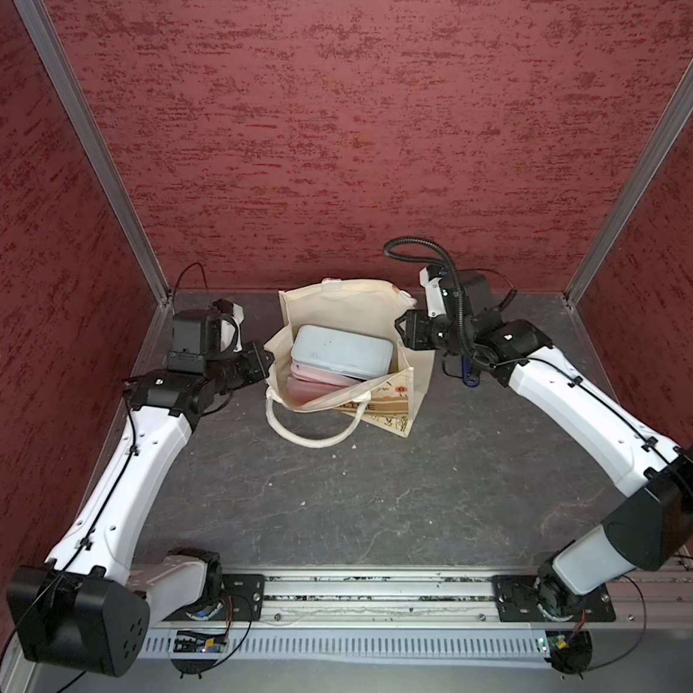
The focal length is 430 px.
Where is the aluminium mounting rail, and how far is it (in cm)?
(293, 598), 76.4 cm
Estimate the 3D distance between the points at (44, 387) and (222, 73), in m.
0.672
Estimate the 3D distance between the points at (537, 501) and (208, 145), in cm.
101.3
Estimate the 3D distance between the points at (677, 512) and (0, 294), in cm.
95.7
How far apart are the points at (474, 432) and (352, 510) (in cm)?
32.3
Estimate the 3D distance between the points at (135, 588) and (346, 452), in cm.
49.7
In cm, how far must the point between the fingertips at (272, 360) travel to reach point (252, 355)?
10.7
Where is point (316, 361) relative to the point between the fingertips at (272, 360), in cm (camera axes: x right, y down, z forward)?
7.3, 0.8, 9.8
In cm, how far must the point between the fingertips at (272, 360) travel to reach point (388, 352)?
24.0
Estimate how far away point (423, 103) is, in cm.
85.3
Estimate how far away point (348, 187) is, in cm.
99.4
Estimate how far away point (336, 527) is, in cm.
83.5
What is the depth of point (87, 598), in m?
0.373
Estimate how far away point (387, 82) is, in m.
0.823
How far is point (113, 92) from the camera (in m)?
0.850
